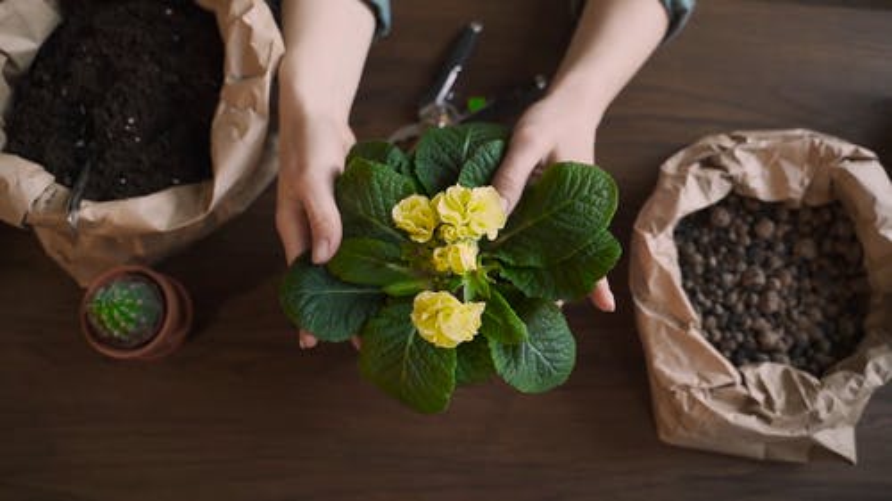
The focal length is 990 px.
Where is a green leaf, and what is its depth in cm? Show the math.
Pixel: (557, 216)
Endpoints: (500, 259), (609, 175)
Span in pixels = √((609 − 500)² + (259 − 175)²) = 138 px
Real span ≈ 8.1 cm
Distance = focal length × real span ÷ span in pixels = 990 × 8.1 ÷ 138 = 58.1 cm
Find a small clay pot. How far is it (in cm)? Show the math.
Pixel: (166, 327)
Endpoints: (79, 312), (191, 318)
Span in pixels = √((191 − 79)² + (318 − 312)²) = 112 px
Real span ≈ 7.9 cm
Distance = focal length × real span ÷ span in pixels = 990 × 7.9 ÷ 112 = 69.8 cm
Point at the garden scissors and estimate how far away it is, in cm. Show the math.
Pixel: (445, 93)
Endpoints: (388, 138), (541, 75)
Span in pixels = √((541 − 388)² + (138 − 75)²) = 165 px
Real span ≈ 12.6 cm
Distance = focal length × real span ÷ span in pixels = 990 × 12.6 ÷ 165 = 75.6 cm
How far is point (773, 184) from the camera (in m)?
0.73
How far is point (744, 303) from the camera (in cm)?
74.3
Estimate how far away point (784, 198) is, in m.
0.74
